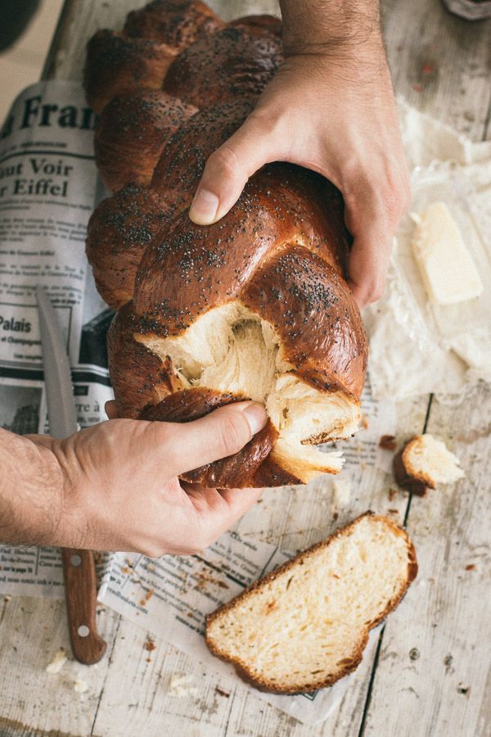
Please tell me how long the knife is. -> About 0.254 meters
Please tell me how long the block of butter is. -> About 0.072 meters
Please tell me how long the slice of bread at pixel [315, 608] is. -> About 0.145 meters
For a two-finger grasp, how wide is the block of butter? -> About 0.037 meters
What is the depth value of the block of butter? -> About 0.737 meters
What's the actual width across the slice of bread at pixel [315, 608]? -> About 0.084 meters
